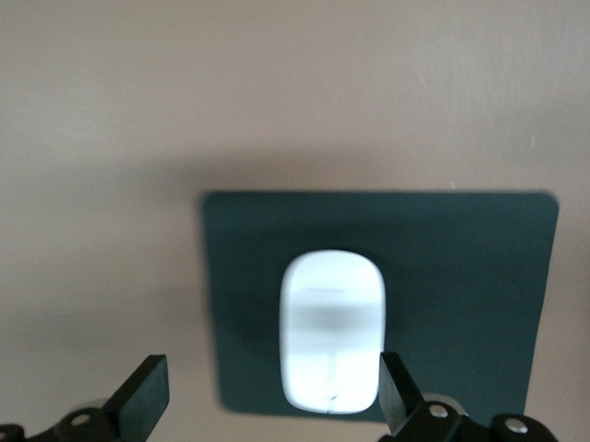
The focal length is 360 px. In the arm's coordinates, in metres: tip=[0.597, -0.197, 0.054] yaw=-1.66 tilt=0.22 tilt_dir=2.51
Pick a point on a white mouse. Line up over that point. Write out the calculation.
White mouse: at (333, 289)
Going straight down, the gripper lands at: (289, 309)
Error right in the image: about 0.026 m
Error up in the image: about 0.013 m
Image right, in the arm's axes = (cos(yaw), sin(yaw)) = (cos(-1.66), sin(-1.66)) = (-0.089, -0.996)
Image up, in the arm's axes = (-sin(yaw), cos(yaw)) = (0.996, -0.089)
Move = error right * image right + error up * image up = 0.026 * (-0.089, -0.996) + 0.013 * (0.996, -0.089) = (0.011, -0.027) m
Target = tip + move = (0.597, -0.197) + (0.011, -0.027) = (0.608, -0.224) m
Length of the move = sqrt(0.011^2 + (-0.027)^2) = 0.029 m
Already lined up (within 0.02 m)? 0.029 >= 0.02, so no
